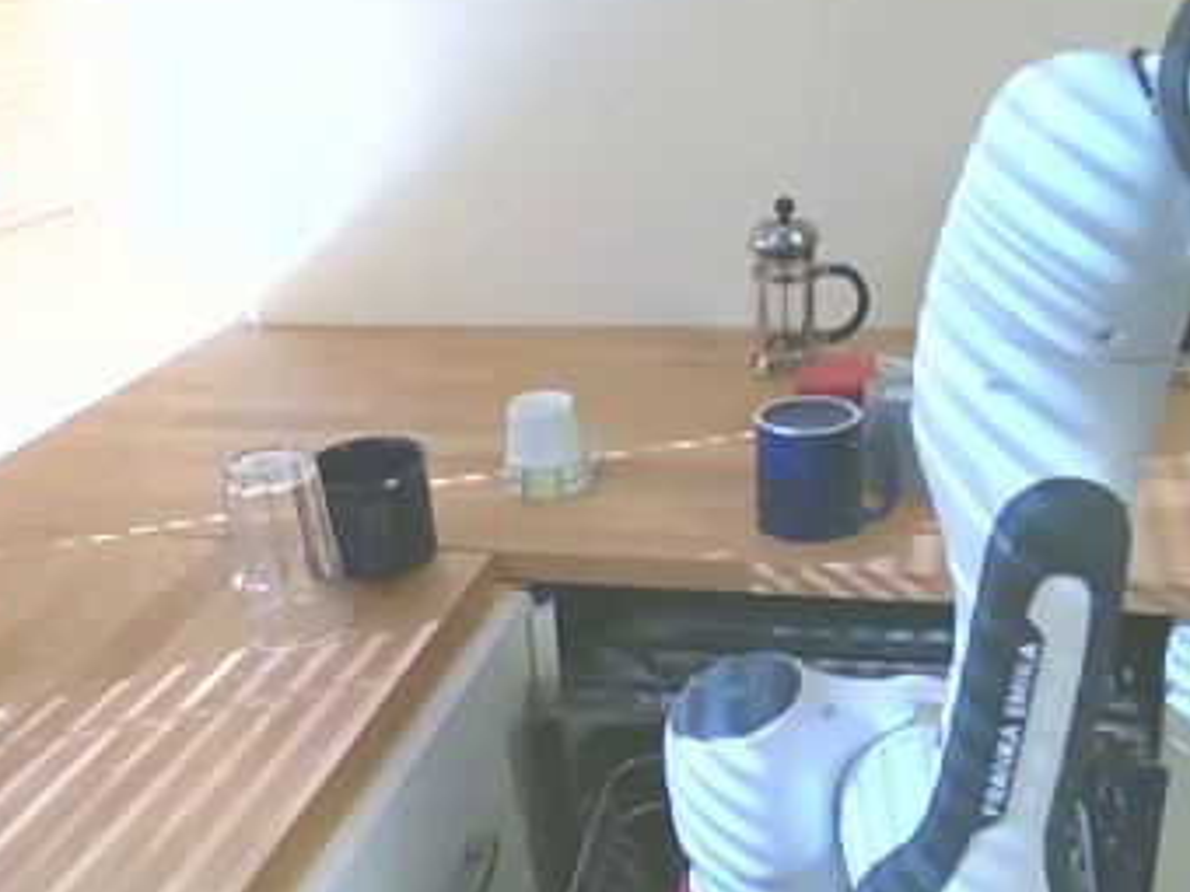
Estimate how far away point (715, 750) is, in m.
0.684
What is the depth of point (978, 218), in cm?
54.9
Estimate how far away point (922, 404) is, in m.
0.599
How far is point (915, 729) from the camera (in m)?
0.695
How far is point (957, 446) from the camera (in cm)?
58.1
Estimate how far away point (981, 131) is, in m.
0.550
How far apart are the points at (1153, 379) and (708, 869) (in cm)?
33.0
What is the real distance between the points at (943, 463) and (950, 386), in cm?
3.3
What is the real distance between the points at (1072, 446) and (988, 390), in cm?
4.1
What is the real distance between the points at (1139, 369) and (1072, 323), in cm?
5.0
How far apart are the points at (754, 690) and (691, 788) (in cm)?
5.9
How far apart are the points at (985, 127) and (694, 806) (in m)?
0.354
